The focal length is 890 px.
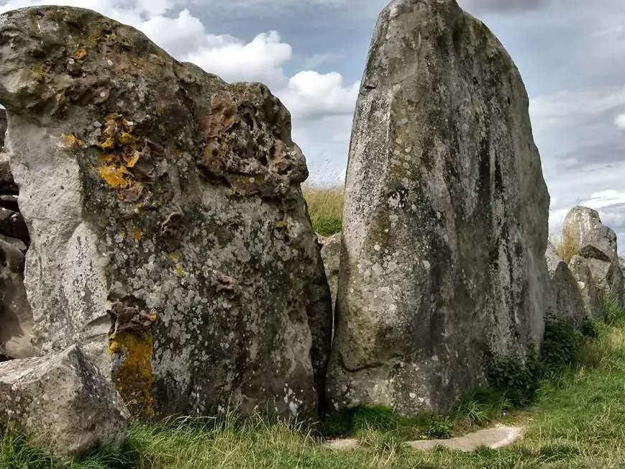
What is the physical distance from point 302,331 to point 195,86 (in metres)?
2.46

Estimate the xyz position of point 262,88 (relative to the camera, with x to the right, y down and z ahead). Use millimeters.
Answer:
(-489, -1422, 8602)

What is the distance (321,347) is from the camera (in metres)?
8.72

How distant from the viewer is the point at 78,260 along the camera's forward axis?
6.90 m

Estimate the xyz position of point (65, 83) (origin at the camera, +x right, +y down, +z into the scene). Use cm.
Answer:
(-199, -121, 713)

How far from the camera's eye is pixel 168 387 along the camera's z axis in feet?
23.1

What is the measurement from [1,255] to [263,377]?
339 cm

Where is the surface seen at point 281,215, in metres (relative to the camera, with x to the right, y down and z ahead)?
(-0.29, -0.18, 8.35)

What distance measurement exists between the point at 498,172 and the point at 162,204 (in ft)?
14.4

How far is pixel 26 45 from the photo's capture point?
7.08 metres

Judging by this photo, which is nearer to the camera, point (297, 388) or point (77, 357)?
point (77, 357)

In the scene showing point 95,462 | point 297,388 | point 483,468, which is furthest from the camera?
point 297,388

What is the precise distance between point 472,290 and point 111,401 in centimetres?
451

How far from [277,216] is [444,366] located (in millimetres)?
2127

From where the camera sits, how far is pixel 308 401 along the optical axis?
26.8ft

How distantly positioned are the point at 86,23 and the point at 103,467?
376 cm

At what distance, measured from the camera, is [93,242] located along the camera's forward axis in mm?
6849

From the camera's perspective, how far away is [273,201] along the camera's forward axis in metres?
8.33

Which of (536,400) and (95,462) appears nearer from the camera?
(95,462)

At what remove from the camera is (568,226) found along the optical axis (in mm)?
19891

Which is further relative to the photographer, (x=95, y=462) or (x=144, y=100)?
(x=144, y=100)

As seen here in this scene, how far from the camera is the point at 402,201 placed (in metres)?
8.37

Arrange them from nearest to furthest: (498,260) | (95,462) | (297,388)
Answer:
(95,462), (297,388), (498,260)
